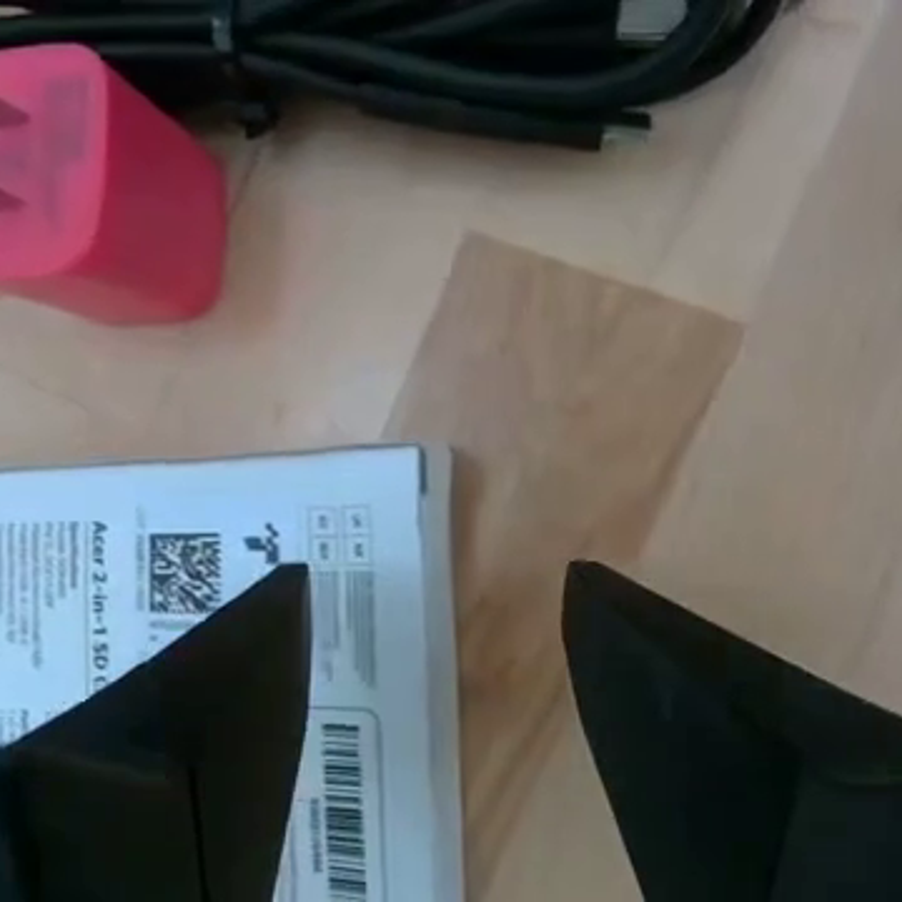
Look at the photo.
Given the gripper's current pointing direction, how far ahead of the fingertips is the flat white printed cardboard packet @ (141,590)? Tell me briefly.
Around 19 millimetres forward.
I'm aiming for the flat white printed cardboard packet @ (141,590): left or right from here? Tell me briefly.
Left, as far as I can tell.
